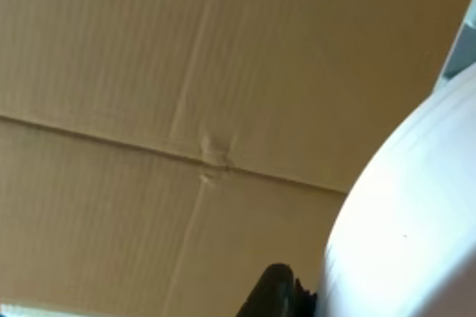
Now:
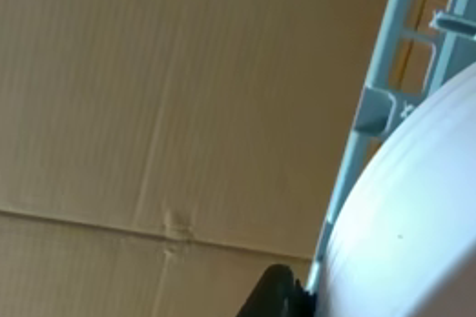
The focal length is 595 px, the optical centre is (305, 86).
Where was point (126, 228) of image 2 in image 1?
[160, 149]
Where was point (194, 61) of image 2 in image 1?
out of view
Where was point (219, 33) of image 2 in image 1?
out of view
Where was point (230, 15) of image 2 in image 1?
out of view
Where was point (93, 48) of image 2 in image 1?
out of view
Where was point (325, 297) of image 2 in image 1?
on the gripper
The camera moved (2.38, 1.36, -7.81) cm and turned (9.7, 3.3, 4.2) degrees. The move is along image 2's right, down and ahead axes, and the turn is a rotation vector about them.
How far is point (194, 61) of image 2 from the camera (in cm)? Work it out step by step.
In image 1: out of view, so can't triangulate
Depth ≈ 55.0 cm
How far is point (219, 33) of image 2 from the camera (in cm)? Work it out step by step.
In image 1: out of view, so can't triangulate
Depth ≈ 54.9 cm
